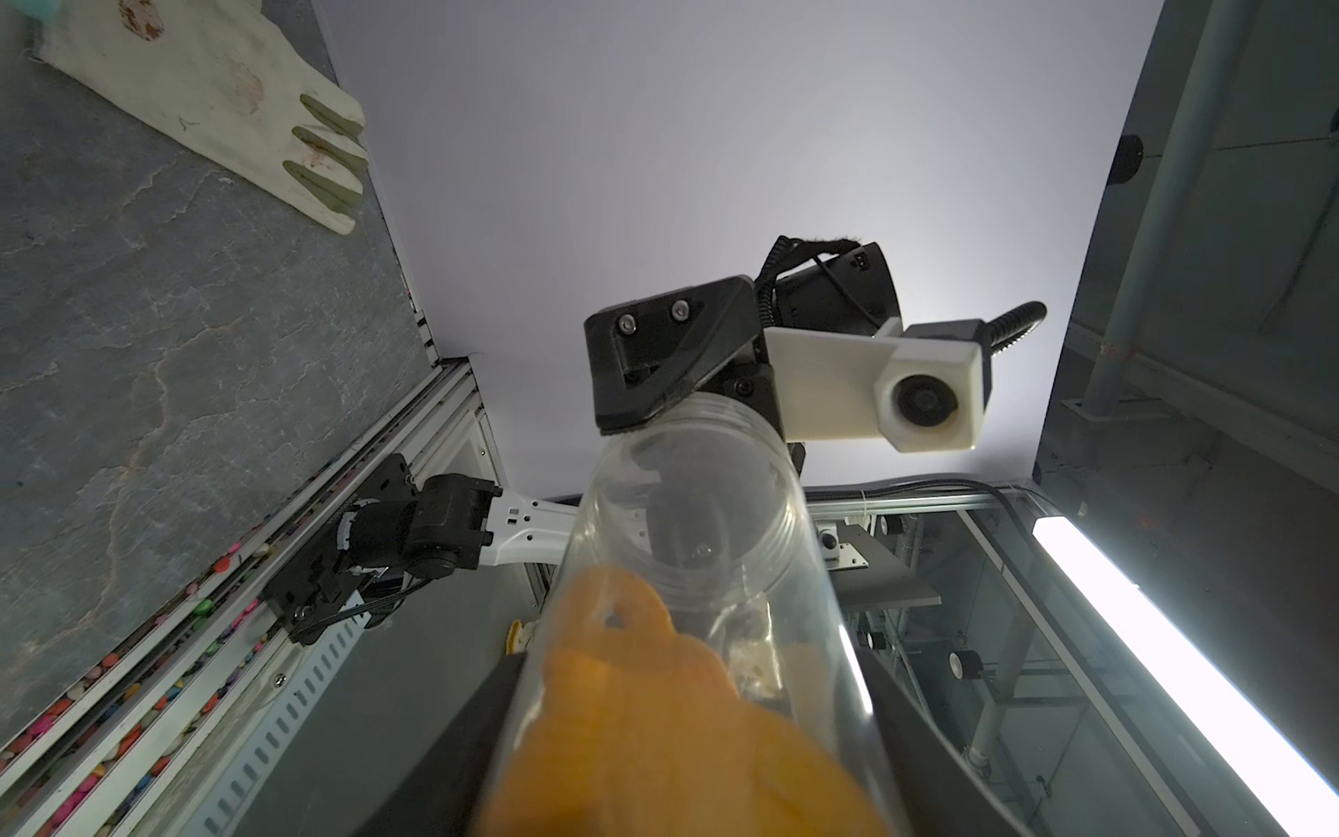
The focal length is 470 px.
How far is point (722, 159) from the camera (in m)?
0.60
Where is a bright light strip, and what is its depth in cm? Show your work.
Position in the image: (1206, 692)
Endpoints: (1168, 694), (1206, 658)
Size in pixels = sqrt((1206 - 1168)^2 + (694 - 658)^2) = 52 px
Real size ≈ 5.7 cm
Distance = focal length * real size / size in pixels = 470 * 5.7 / 52 = 51.5 cm
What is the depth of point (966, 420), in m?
0.14
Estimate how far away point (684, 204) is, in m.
0.62
